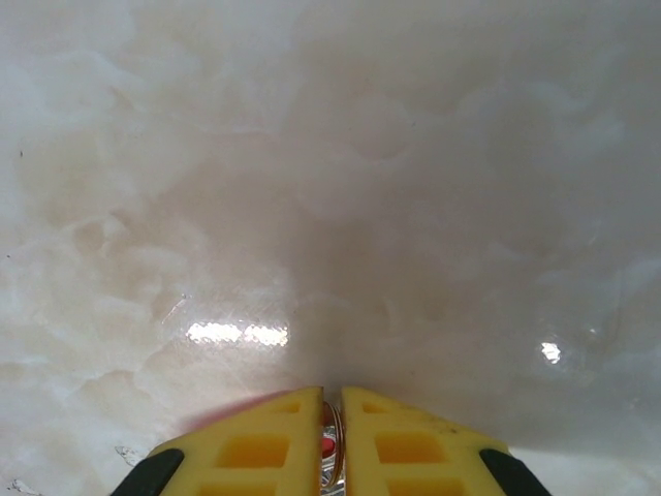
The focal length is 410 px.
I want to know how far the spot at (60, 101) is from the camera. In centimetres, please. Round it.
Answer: 9
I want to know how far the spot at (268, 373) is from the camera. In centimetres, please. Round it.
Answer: 10
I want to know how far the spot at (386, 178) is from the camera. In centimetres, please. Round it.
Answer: 8
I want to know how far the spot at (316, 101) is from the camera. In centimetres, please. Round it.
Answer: 7
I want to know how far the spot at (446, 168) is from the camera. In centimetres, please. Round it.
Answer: 7
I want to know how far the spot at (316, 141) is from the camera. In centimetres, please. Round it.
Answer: 8
